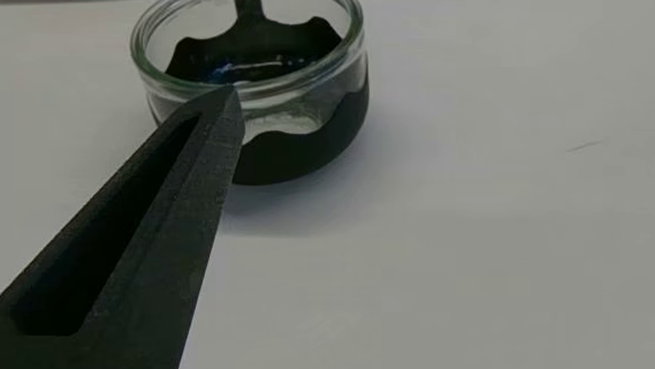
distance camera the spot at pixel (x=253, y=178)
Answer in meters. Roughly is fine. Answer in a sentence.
The spot at pixel (x=253, y=178) appears at a camera distance of 0.30 meters.
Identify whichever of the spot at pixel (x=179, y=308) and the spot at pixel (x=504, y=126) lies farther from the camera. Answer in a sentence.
Comparing the spot at pixel (x=179, y=308) with the spot at pixel (x=504, y=126), the object at greater depth is the spot at pixel (x=504, y=126).
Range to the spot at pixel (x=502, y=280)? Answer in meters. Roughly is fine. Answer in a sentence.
The depth of the spot at pixel (x=502, y=280) is 0.27 meters.
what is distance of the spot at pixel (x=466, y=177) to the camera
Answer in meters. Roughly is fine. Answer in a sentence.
The z-distance from the camera to the spot at pixel (x=466, y=177) is 0.31 meters.
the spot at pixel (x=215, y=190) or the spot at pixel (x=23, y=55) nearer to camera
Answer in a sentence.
Between the spot at pixel (x=215, y=190) and the spot at pixel (x=23, y=55), the one closer to the camera is the spot at pixel (x=215, y=190).
